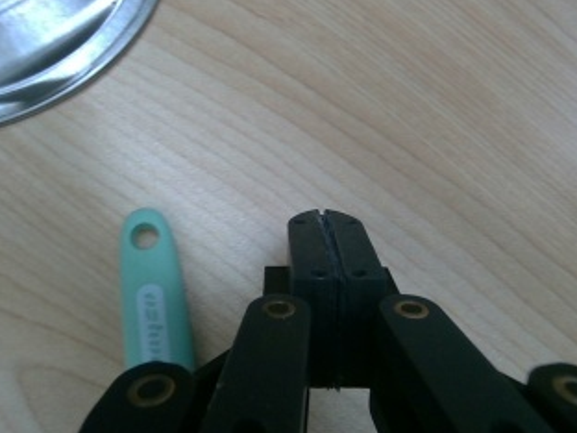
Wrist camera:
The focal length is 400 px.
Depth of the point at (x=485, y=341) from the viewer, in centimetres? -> ~13 cm
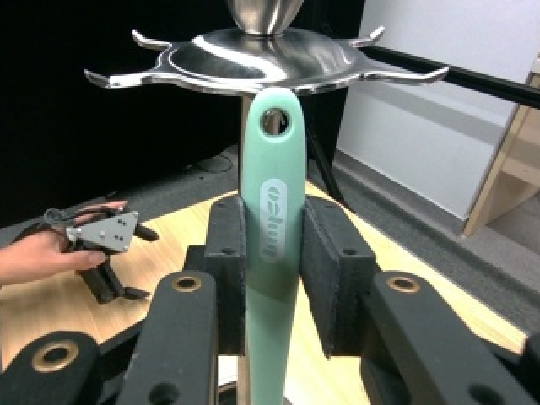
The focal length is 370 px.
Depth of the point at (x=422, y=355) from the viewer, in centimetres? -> ~5 cm
